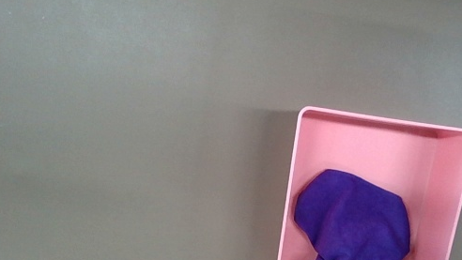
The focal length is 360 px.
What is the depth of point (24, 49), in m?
0.541
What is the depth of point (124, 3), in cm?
53.1
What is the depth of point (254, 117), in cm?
56.8
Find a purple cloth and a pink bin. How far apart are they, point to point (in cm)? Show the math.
Purple cloth: pixel (352, 220), depth ~ 57.4 cm
Pink bin: pixel (421, 162), depth ~ 58.4 cm
Gap across the image ~ 14.4 cm
Depth gap = 58.4 - 57.4 = 1.0 cm
Distance = sqrt(gap across the image**2 + depth gap**2) = sqrt(14.4**2 + 1.0**2) = 14.4 cm
